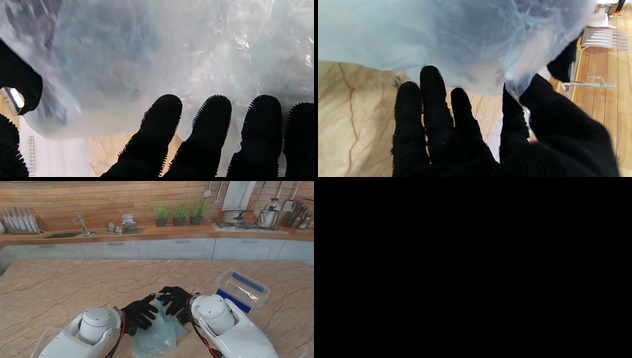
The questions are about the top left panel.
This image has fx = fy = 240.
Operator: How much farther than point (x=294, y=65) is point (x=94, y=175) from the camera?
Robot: 12.8 in
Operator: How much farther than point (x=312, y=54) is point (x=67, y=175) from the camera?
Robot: 13.8 in
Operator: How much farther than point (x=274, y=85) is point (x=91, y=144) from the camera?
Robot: 13.2 in
